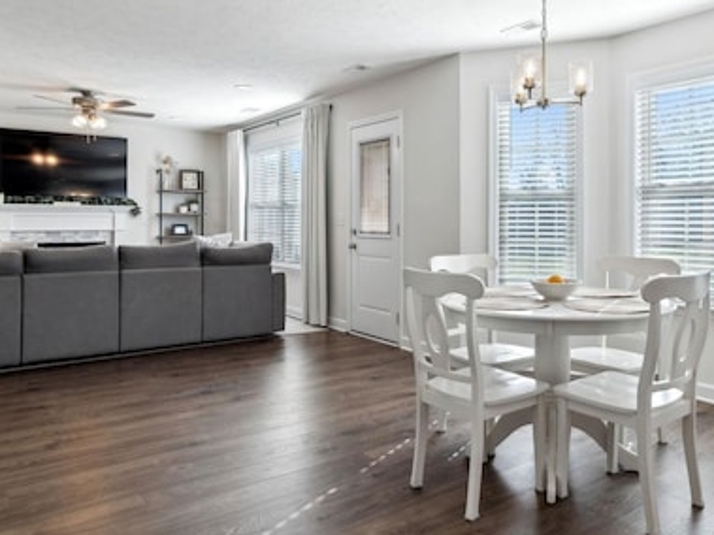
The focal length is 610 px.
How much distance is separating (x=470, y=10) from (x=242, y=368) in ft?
10.4

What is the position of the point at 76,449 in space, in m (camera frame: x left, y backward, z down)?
(1.40, -3.35, 0.91)

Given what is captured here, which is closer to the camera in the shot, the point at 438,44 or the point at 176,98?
the point at 438,44

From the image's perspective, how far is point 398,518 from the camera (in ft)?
8.07

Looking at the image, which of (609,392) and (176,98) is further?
(176,98)

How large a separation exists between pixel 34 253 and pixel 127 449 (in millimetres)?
2422

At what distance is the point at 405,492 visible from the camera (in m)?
2.68

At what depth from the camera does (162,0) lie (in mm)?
3956

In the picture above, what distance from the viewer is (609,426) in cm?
275

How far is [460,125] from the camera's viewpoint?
488 centimetres

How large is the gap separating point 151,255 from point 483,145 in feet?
9.85

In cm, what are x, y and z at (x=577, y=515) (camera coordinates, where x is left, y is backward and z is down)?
(-88, -242, 97)

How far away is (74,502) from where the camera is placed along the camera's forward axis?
8.99 feet

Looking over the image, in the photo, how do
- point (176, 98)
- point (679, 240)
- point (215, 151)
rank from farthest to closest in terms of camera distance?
point (215, 151), point (176, 98), point (679, 240)

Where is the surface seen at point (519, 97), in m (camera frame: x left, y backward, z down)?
(-0.81, -2.92, -0.85)

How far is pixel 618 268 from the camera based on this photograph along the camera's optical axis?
3421mm

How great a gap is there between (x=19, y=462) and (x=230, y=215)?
6.10 metres

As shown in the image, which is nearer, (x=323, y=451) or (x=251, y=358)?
(x=323, y=451)

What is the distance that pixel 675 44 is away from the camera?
3898 millimetres

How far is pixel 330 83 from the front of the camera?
614 cm

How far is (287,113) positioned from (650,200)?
472cm

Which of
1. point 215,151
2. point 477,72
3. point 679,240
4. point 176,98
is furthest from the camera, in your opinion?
point 215,151

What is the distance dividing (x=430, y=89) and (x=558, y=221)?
65.0 inches
